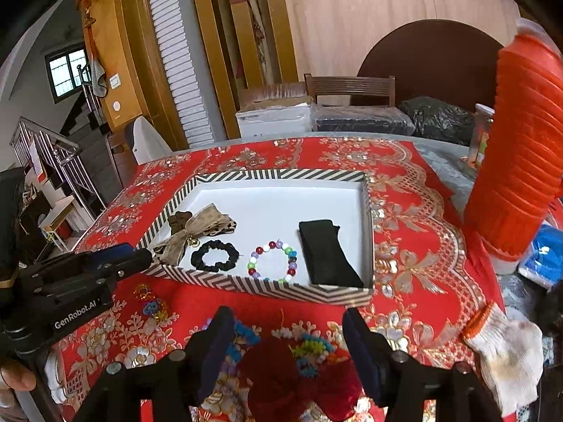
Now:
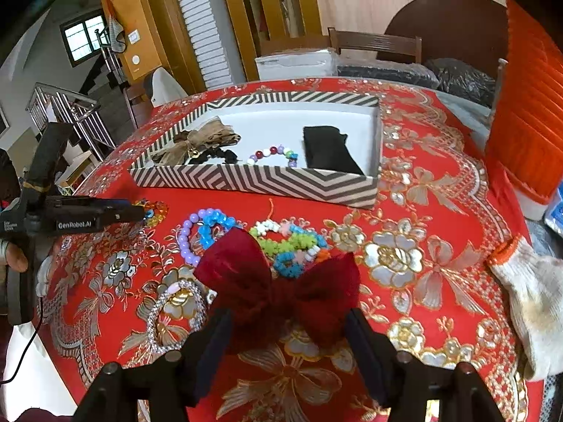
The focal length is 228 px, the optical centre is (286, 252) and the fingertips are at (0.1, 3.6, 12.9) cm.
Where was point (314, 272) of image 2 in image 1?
[327, 373]
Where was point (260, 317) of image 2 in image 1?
[288, 404]
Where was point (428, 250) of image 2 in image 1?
[413, 336]
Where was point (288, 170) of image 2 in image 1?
[295, 285]
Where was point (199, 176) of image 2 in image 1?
[208, 280]
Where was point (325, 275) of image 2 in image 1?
[336, 378]
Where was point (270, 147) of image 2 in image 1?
[269, 242]
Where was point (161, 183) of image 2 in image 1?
[167, 277]
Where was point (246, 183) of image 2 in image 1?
[255, 290]
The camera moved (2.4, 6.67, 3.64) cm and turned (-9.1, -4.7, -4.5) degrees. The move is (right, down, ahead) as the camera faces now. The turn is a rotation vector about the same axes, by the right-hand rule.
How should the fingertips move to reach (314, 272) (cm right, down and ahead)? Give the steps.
Match in image 1: (327, 373)
Lens distortion: too large to triangulate
Depth ≈ 14.3 cm
Right of the camera = (x - centre x) · depth / focal length = (314 - 286) · 14.3 / 228 = 1.8 cm
Down from the camera = (y - centre y) · depth / focal length = (272 - 252) · 14.3 / 228 = 1.3 cm
From the fingertips = (right, down, depth) - fingertips = (1.8, 1.3, 14.3) - (0.1, 3.6, 12.9) = (1.7, -2.3, 1.4) cm
If I closed now, would that point be between the fingertips? no
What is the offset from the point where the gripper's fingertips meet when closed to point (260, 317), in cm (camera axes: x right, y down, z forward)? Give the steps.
Match in image 1: (288, 404)
Lens distortion: too large to triangulate
Depth ≈ 13.7 cm
Right of the camera ≈ -1.6 cm
Down from the camera ≈ 4.1 cm
From the fingertips = (right, down, depth) - fingertips = (-1.6, 4.1, 13.7) - (0.1, 3.6, 12.9) = (-1.7, 0.5, 0.8) cm
If I closed now, would that point be between the fingertips? maybe
